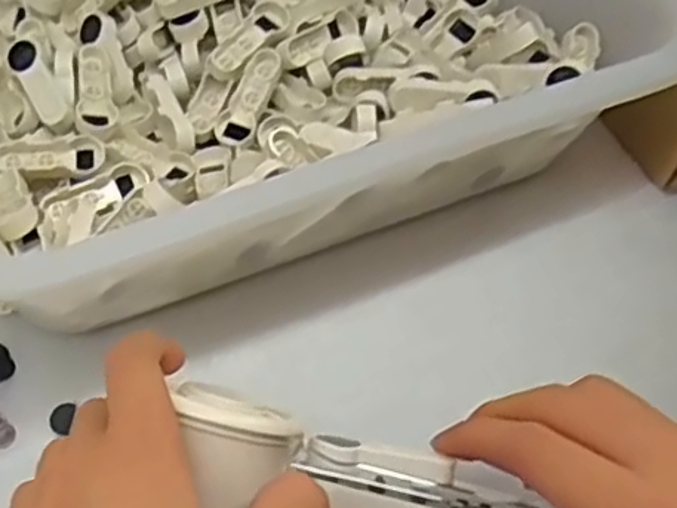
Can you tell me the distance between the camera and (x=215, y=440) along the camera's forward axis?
25.9 centimetres

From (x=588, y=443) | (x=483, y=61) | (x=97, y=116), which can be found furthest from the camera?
(x=483, y=61)

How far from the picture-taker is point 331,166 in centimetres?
35.8

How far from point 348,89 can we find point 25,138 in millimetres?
153

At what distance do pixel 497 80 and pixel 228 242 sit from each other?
15.6 centimetres

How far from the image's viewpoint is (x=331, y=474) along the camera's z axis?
0.926 ft

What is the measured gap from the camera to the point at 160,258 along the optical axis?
33.7 centimetres

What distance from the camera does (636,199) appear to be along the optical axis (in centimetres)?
47.0

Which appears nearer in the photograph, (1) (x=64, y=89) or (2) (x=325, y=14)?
(1) (x=64, y=89)

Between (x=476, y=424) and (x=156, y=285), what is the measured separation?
14.1 centimetres

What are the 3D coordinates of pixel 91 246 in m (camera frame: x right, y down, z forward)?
(-0.094, -0.003, 0.317)

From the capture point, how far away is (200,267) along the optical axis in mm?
353

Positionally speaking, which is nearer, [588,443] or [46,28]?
[588,443]

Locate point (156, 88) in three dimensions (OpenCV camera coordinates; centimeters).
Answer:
(-8.7, -7.8, 40.5)

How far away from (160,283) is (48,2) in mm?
171

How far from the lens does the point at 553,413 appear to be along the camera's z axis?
0.28 meters

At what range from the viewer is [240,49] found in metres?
0.42

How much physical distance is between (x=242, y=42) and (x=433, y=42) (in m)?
0.10

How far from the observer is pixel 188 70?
1.401 ft

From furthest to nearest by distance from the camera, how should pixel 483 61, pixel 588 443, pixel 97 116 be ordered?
1. pixel 483 61
2. pixel 97 116
3. pixel 588 443

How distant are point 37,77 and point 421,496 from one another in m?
0.26

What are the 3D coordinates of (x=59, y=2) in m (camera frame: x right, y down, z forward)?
(-0.140, -0.126, 0.425)
